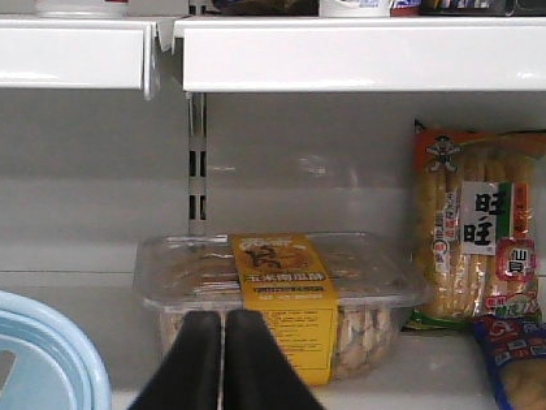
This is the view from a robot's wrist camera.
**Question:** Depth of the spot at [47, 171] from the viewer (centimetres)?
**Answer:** 66.7 centimetres.

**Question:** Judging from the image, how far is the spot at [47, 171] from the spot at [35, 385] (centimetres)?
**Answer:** 41.5 centimetres.

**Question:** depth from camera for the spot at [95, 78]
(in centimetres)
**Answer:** 30.3 centimetres.

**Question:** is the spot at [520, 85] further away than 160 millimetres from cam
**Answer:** Yes.

